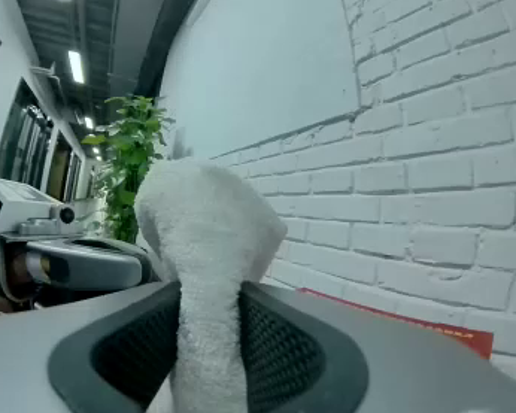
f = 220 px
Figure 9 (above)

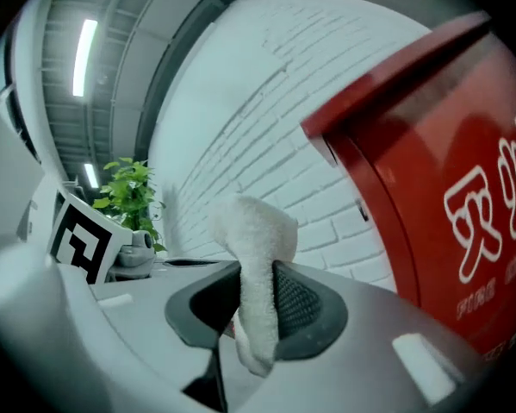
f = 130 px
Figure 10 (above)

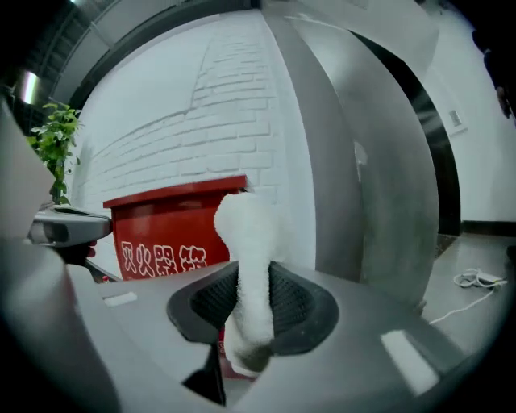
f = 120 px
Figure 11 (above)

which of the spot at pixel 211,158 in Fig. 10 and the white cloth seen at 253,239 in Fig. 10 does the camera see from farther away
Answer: The spot at pixel 211,158 in Fig. 10.
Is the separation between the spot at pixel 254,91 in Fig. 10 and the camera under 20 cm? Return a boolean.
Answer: False
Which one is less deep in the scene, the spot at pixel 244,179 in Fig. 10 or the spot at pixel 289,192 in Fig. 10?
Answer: The spot at pixel 289,192 in Fig. 10.
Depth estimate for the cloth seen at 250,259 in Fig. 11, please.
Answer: 9.4 cm.
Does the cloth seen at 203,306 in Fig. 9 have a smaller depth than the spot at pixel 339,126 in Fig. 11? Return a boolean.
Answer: True
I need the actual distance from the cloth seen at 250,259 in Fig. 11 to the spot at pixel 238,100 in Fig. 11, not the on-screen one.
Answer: 58.4 cm.
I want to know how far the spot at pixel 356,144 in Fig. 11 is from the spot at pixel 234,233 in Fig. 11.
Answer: 25.3 cm.
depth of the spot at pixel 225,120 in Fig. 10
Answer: 51.6 cm.
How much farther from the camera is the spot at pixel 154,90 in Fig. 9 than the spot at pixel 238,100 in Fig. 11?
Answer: 282.0 cm.
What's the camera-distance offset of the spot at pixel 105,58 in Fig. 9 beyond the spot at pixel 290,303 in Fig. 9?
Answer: 245.1 cm.
